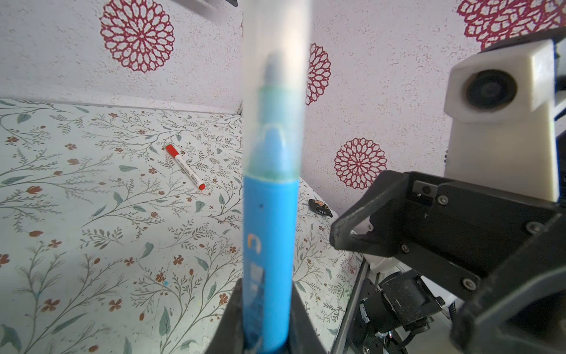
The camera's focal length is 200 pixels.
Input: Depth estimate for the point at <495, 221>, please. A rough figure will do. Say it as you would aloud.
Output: four inches
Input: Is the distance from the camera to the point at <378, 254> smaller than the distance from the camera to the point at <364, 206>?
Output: no
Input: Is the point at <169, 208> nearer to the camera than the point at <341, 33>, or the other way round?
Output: the point at <169, 208>
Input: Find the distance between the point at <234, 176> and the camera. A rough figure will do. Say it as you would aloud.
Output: twenty-two inches
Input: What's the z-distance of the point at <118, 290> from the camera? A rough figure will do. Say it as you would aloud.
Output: eleven inches
